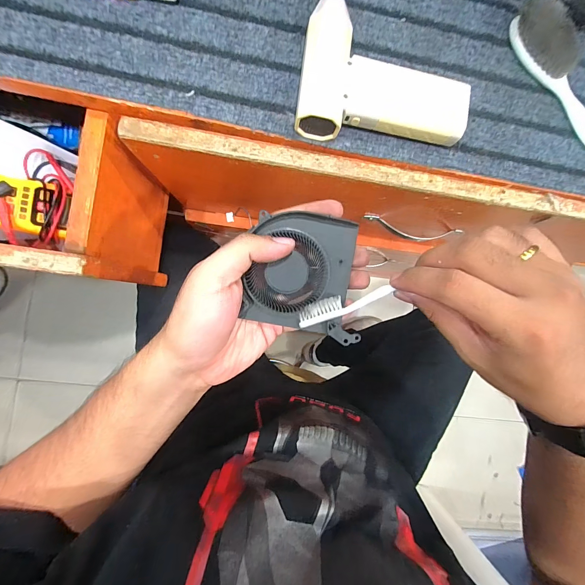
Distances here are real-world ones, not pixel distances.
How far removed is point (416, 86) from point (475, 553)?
3.455 ft

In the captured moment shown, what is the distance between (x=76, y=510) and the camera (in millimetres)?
245

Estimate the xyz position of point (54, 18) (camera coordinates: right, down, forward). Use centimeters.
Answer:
(-18.6, -21.5, 24.8)

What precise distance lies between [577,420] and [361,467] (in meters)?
0.188

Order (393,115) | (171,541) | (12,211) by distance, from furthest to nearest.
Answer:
(12,211) → (393,115) → (171,541)

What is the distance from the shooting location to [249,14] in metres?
0.260

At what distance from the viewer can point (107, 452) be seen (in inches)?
9.04

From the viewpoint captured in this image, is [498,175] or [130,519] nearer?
[130,519]

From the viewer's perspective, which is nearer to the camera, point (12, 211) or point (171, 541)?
point (171, 541)

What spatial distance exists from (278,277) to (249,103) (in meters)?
0.157

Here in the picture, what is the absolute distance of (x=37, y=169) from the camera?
35.5 cm

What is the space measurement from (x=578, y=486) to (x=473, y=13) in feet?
1.306

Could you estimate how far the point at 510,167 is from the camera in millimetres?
276

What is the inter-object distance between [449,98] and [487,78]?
72 millimetres

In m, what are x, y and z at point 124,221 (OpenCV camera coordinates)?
(-0.176, -0.075, 0.330)

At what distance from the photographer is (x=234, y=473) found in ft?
0.885

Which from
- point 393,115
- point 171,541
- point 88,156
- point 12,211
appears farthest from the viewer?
point 12,211

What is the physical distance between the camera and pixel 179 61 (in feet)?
0.834

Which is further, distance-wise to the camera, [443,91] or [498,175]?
[498,175]

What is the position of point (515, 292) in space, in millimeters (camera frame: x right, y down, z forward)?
(119, 0, 158)

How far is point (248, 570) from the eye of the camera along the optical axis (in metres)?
0.197

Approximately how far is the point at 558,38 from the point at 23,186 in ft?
1.727

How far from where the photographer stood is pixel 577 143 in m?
0.280
